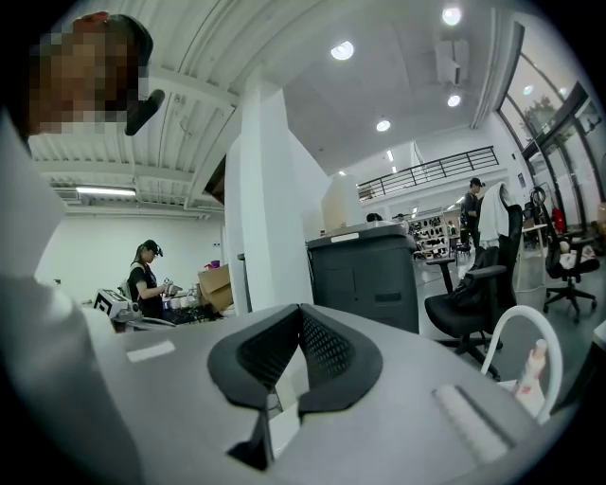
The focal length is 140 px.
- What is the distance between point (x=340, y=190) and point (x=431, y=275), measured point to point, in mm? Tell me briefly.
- Measured point to point, point (x=340, y=190) and point (x=431, y=275) are 3117 millimeters apart.
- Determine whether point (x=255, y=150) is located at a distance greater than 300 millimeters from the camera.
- yes
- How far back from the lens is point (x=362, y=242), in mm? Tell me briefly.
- In camera coordinates, point (x=362, y=242) has a depth of 634 millimeters.
